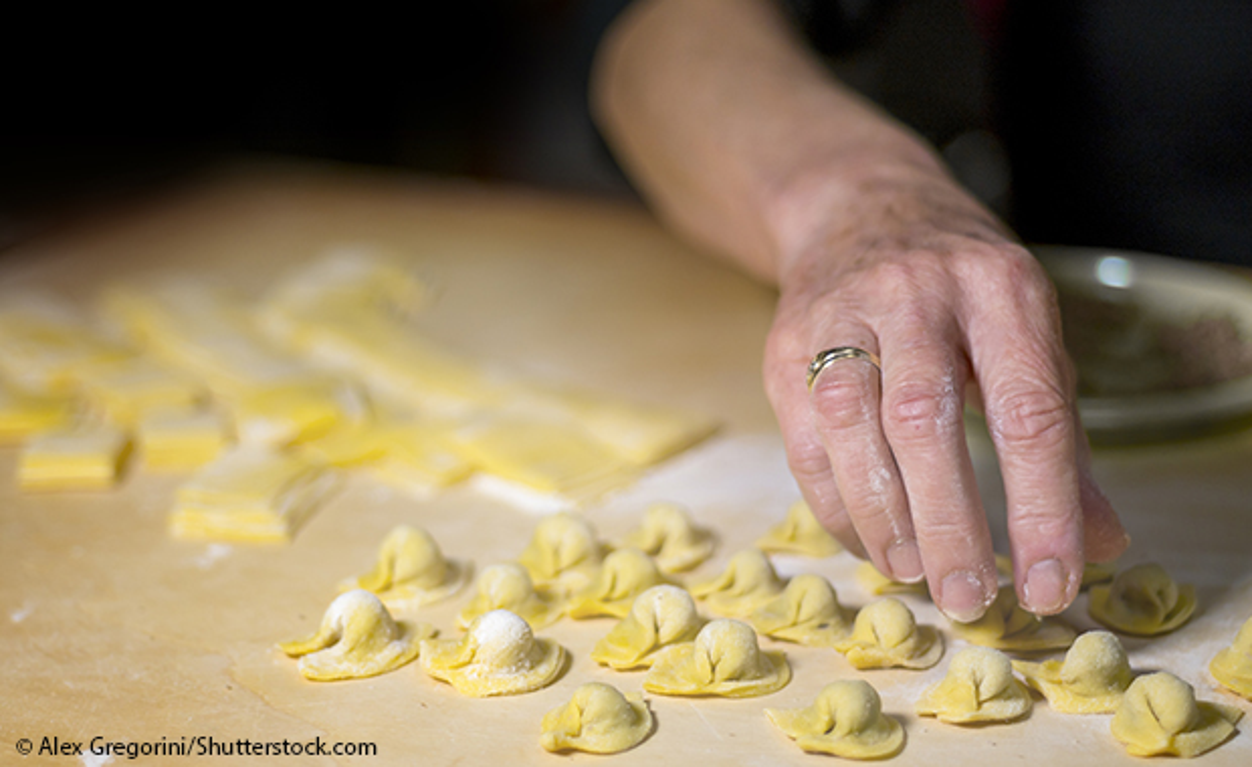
Give me a length estimate for the wedding ring on finger located at [835, 358]. Report lengths in millimeters.
19 millimeters

How long is the yellow pasta dough located at [356, 640] physically? Report lengths in millimeters.
43 millimeters

How far from the camera would you say the wedding ring on finger located at [835, 358] is? Report lengths in millimeters.
491 millimeters

